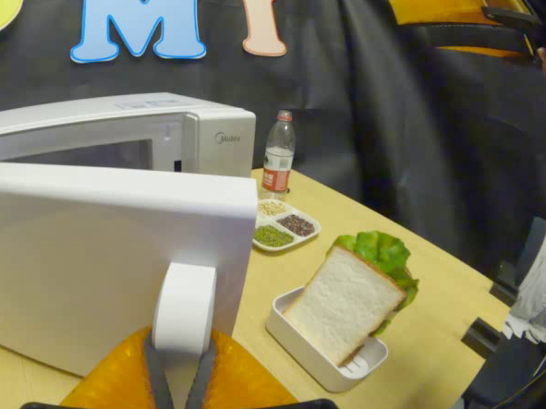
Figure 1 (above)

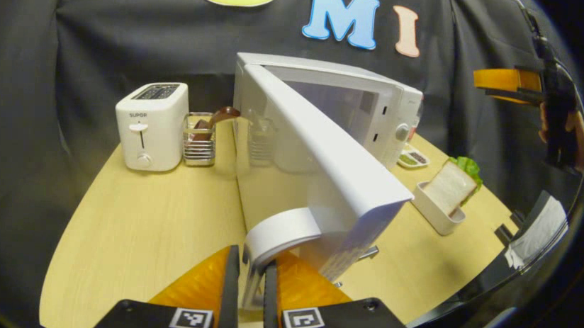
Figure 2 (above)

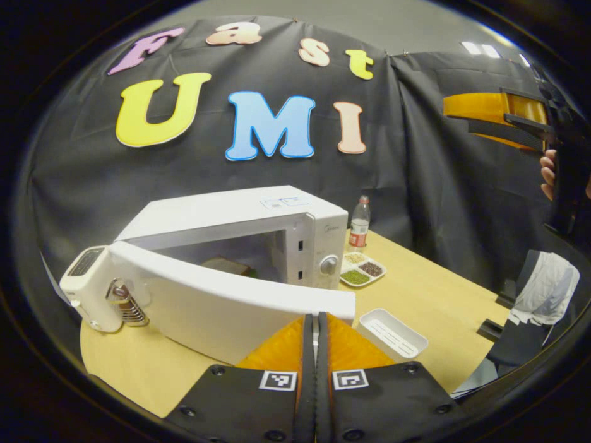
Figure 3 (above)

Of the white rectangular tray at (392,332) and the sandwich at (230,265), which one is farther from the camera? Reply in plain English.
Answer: The sandwich is the farther one.
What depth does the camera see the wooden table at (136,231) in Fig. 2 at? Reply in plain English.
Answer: Looks like 11.7 inches.
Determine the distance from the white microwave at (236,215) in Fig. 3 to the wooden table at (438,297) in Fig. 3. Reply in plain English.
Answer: About 23.9 inches.
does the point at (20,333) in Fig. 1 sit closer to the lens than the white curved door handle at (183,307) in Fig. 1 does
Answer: No.
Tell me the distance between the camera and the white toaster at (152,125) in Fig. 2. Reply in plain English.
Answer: I'd estimate 14.9 inches.
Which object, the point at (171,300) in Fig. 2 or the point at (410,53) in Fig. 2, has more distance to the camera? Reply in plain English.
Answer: That would be the point at (410,53) in Fig. 2.
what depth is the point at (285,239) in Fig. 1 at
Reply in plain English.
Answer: The depth is 21.8 inches.
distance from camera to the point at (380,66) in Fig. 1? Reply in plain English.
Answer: Its depth is about 34.8 inches.
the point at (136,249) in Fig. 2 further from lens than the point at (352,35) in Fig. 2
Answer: No.
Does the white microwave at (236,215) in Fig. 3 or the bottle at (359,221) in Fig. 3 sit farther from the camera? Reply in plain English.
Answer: That's the bottle.
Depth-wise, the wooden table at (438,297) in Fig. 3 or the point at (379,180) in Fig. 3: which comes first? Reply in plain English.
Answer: That's the wooden table at (438,297) in Fig. 3.
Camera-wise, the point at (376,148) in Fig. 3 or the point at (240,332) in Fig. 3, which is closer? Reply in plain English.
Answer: I'd say the point at (240,332) in Fig. 3.
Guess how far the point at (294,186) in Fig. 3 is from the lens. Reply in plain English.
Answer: Its depth is about 31.8 inches.
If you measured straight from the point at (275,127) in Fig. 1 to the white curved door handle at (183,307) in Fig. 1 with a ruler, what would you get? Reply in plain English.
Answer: Around 22.3 inches.
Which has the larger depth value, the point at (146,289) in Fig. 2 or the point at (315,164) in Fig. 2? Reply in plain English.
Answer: The point at (146,289) in Fig. 2 is further.
